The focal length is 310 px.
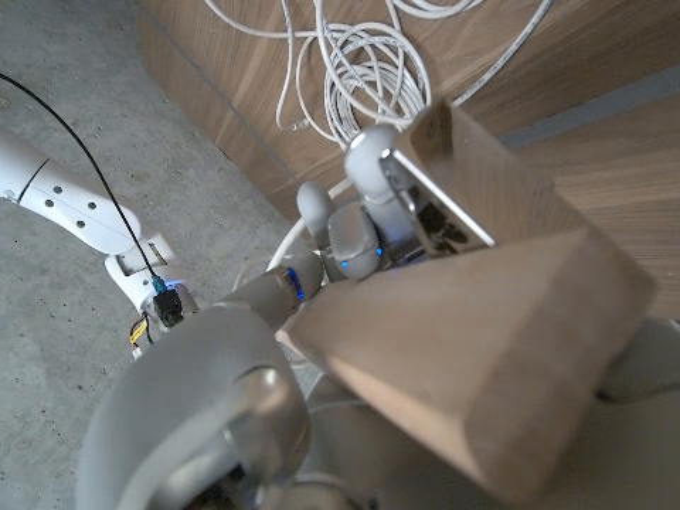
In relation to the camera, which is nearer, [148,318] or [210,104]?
[148,318]

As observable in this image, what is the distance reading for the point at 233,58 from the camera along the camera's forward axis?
50.5 cm

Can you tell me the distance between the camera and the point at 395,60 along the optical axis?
1.080 feet

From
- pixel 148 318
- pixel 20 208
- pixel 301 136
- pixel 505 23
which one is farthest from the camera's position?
pixel 20 208

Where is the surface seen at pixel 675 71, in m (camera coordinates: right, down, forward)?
(0.225, -0.113, 0.221)

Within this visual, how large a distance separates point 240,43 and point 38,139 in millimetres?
520

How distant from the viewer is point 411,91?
342mm

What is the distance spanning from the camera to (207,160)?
2.664 ft

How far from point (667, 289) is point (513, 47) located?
29.2 centimetres

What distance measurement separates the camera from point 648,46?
0.219 m

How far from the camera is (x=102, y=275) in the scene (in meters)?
0.697

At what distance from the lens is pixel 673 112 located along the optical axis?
23.7cm

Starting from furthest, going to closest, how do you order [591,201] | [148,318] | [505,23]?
[148,318] > [591,201] > [505,23]

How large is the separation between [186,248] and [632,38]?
818mm

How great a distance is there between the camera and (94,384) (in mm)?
684

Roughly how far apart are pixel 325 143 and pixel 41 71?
642mm

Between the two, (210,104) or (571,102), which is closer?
(571,102)

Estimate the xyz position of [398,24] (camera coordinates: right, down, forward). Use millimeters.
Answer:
(55, -200, 305)

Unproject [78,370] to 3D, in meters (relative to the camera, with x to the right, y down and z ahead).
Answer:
(-0.572, 0.232, 0.671)

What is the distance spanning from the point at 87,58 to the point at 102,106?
96 mm

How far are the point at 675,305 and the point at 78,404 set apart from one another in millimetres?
1020

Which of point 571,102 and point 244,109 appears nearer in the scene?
point 571,102

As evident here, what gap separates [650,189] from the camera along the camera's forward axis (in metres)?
0.282
